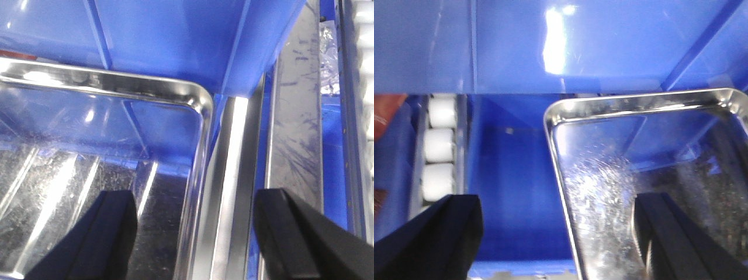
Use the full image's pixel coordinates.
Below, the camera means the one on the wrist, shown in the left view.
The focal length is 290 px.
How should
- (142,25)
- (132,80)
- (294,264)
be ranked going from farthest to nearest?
(132,80) > (142,25) > (294,264)

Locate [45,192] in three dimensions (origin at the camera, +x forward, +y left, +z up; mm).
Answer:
(235, 114, -49)

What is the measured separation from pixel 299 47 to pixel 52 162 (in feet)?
0.78

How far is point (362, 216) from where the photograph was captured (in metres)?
0.21

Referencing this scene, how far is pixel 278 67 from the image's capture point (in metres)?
0.24

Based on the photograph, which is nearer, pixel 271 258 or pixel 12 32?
pixel 271 258

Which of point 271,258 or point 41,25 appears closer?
point 271,258

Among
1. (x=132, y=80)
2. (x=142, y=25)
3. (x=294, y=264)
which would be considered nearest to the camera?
(x=294, y=264)

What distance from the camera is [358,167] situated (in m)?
0.23

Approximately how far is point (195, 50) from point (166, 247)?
0.479ft

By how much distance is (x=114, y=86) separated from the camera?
25.8cm

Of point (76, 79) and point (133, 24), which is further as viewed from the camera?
point (76, 79)

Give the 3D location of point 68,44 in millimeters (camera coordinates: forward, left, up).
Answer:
(233, 95, 71)

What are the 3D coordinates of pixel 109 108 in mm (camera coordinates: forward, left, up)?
(265, 70, 22)

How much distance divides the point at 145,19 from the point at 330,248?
0.17 m

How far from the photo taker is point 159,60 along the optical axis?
23.1 centimetres

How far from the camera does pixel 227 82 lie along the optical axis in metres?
0.24

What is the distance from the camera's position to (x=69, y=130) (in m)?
0.26

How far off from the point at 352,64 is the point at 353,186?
12.7 cm

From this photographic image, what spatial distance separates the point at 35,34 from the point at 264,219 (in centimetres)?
22.3

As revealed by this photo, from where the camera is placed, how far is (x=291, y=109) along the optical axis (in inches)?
8.85

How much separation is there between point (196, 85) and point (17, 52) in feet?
0.53

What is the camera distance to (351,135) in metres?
0.24
